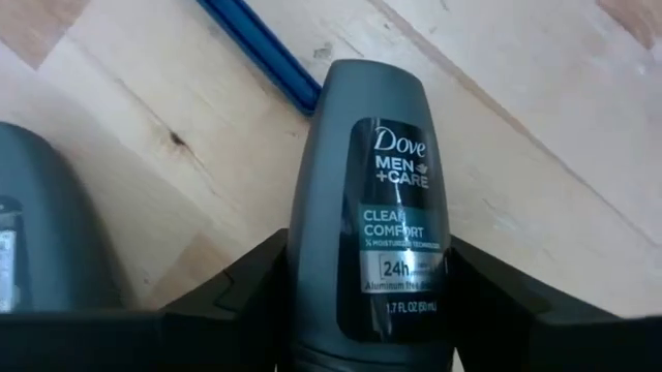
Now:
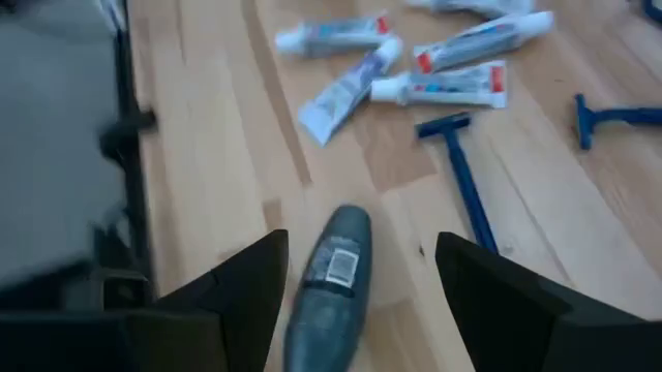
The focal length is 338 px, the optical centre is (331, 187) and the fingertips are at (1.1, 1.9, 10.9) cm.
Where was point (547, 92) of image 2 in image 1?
out of view
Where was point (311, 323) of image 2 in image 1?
out of view
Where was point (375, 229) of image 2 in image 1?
[63, 138]
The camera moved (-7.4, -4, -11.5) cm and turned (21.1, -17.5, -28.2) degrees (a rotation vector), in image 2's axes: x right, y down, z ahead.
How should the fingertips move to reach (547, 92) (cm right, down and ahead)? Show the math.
Same point in image 1: out of view, so can't triangulate
Depth ≈ 25.2 cm
Right of the camera ≈ 16.3 cm
Down from the camera ≈ -7.2 cm
From the fingertips = (right, down, depth) - fingertips = (16.3, -7.2, 25.2) - (1.1, 1.9, 10.9) = (15.2, -9.1, 14.3) cm
Between the fingers? no
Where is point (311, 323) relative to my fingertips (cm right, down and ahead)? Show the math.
Same point in image 1: out of view, so can't triangulate
Depth ≈ 18.3 cm
Right of the camera = (x - centre x) * depth / focal length = (311 - 331) * 18.3 / 338 = -1.1 cm
Down from the camera = (y - centre y) * depth / focal length = (323 - 187) * 18.3 / 338 = 7.4 cm
From the fingertips = (right, down, depth) - fingertips = (-1.1, 7.4, 18.3) - (1.1, 1.9, 10.9) = (-2.2, 5.5, 7.4) cm
Between the fingers? no
